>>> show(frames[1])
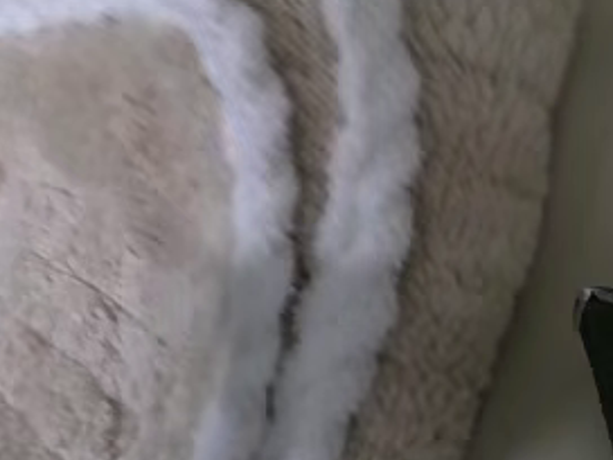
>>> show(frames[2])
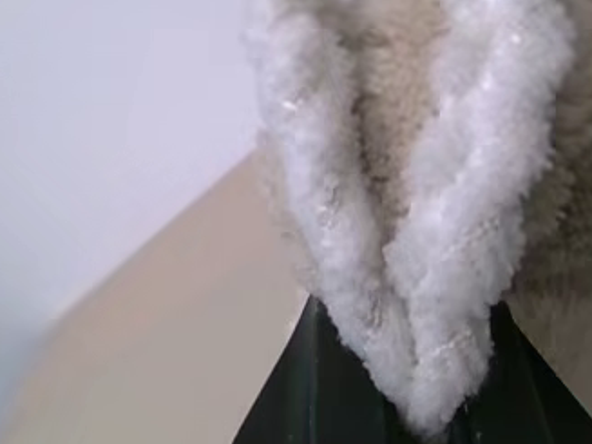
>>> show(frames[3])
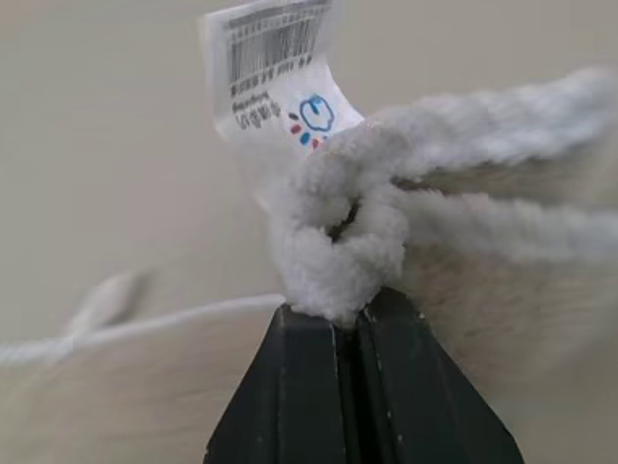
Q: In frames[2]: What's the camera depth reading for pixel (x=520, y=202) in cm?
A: 6.4cm
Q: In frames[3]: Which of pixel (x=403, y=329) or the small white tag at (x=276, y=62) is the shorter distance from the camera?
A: pixel (x=403, y=329)
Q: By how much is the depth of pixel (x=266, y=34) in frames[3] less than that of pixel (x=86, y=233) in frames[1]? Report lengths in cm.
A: 2.3cm
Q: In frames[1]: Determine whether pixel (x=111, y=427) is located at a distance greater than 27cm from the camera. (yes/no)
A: no
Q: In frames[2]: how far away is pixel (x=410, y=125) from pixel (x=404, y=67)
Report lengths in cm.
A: 0.7cm
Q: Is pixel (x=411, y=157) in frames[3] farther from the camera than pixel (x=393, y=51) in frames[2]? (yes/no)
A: yes
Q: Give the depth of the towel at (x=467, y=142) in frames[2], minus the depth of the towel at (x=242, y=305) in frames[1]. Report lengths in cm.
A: -4.0cm
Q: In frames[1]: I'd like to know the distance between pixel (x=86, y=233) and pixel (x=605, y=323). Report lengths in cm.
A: 8.1cm
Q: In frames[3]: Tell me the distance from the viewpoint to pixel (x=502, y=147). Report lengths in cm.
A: 9.9cm
